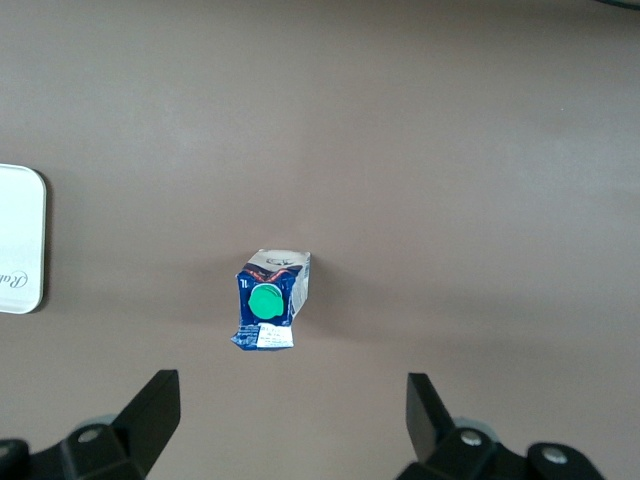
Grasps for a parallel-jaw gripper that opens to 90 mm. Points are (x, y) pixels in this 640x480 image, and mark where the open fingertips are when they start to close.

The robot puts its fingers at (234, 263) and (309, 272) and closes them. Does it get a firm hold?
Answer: No

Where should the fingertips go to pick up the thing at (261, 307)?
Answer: [[232, 301], [304, 308]]

